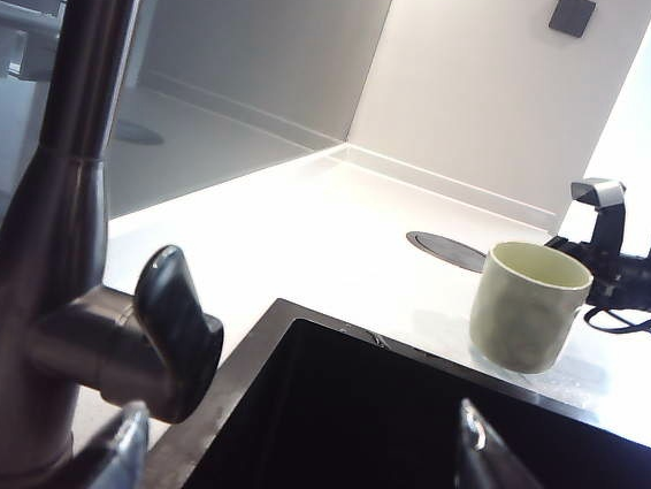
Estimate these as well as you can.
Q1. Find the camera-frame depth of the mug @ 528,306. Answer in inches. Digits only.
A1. 17.6

